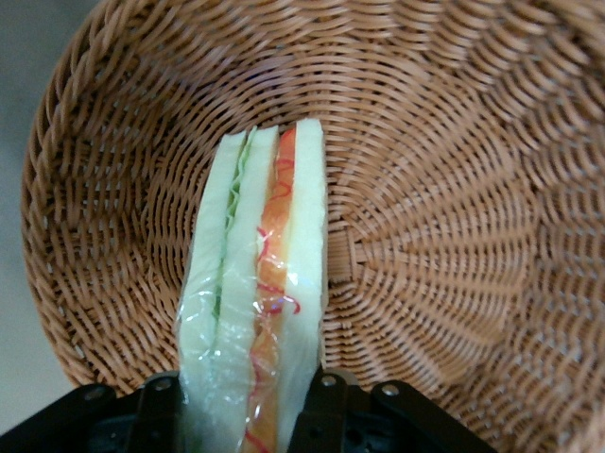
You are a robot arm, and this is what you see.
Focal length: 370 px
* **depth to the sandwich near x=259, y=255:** 13.2 centimeters
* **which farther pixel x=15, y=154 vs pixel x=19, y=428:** pixel x=15, y=154
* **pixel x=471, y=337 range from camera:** 20.1 centimeters
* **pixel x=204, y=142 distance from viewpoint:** 19.8 centimeters
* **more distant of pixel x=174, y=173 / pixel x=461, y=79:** pixel x=174, y=173
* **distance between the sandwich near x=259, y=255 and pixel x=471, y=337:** 13.7 centimeters
